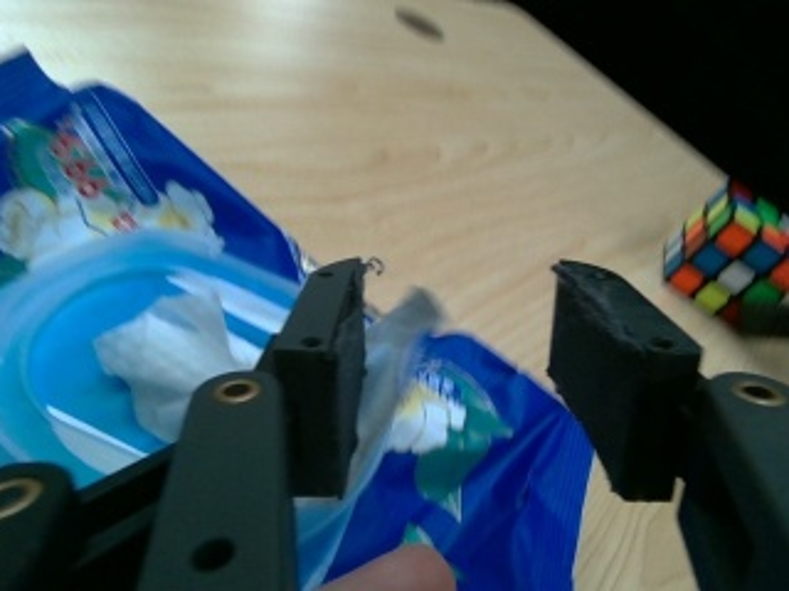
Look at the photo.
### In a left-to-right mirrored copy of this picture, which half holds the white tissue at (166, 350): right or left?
Right

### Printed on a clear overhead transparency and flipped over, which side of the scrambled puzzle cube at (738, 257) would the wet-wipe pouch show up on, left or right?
Right

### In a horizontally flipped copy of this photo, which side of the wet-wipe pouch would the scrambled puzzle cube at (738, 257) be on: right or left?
Left

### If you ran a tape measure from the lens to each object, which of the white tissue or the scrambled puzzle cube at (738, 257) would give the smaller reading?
The white tissue

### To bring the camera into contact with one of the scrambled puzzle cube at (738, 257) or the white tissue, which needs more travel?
The scrambled puzzle cube

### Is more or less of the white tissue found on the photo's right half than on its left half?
Less

